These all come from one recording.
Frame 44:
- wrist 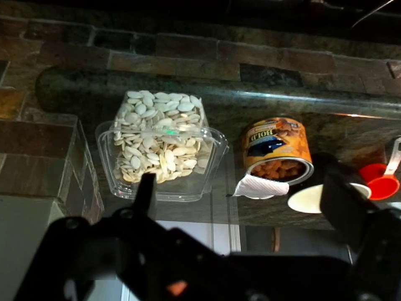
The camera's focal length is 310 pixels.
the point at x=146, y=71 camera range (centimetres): 44.3
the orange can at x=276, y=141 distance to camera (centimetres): 38.1
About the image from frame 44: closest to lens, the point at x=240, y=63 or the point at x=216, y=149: point at x=216, y=149
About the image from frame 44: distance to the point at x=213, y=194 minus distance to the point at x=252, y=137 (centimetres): 21.8
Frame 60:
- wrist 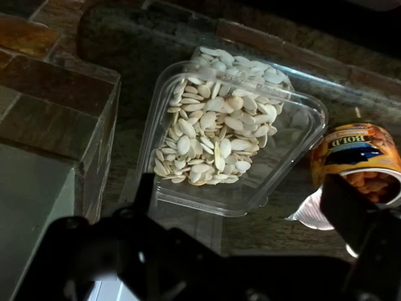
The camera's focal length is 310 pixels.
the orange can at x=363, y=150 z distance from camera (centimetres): 30.4
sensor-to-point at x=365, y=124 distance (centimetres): 32.5
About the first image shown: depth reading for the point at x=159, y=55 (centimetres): 46.3
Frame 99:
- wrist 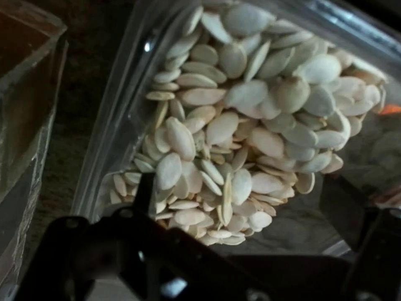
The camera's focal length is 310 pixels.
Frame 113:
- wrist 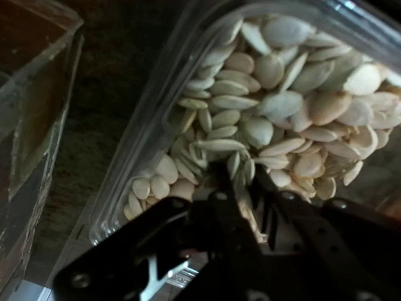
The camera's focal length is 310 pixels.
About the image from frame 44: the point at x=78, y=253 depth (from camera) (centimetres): 9.1
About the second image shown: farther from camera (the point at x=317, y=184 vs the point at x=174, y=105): point at x=317, y=184
